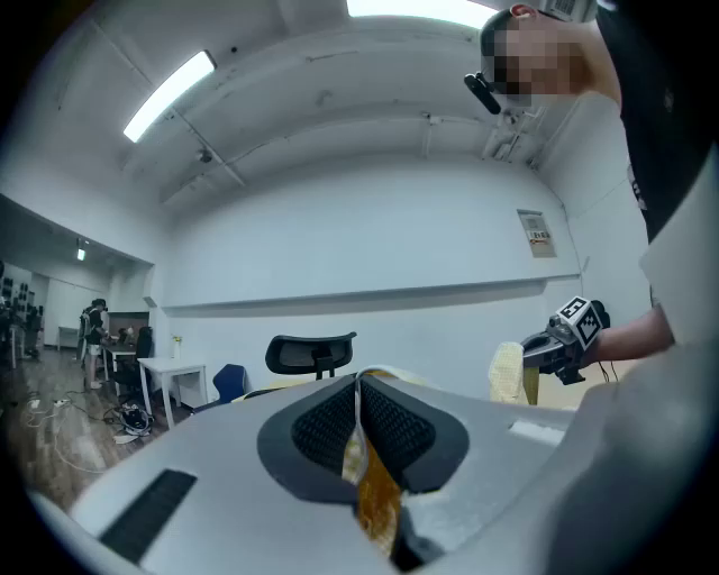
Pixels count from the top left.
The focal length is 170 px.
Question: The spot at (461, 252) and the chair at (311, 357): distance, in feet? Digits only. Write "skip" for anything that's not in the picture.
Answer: 5

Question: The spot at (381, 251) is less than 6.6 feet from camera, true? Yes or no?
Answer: Yes

